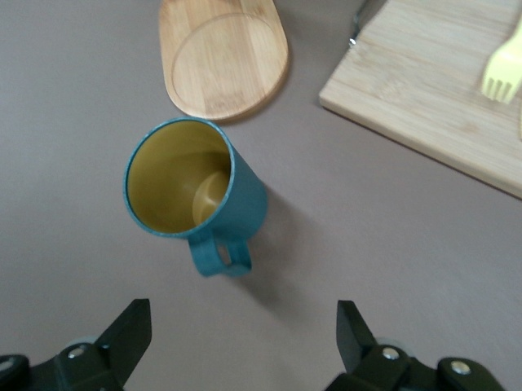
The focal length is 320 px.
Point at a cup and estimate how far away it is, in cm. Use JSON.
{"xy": [191, 189], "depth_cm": 28.9}
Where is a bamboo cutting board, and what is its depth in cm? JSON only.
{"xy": [223, 46], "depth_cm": 33.7}
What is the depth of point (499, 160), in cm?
23.3
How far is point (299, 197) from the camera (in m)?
0.28
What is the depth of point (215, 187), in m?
0.30
